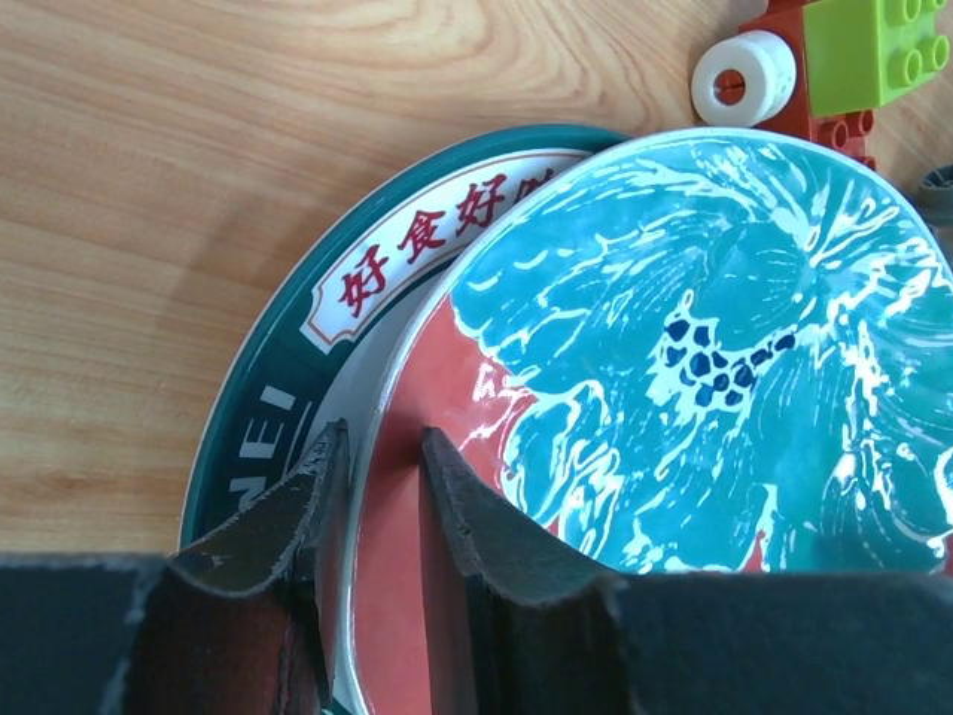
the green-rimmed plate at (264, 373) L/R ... Left.
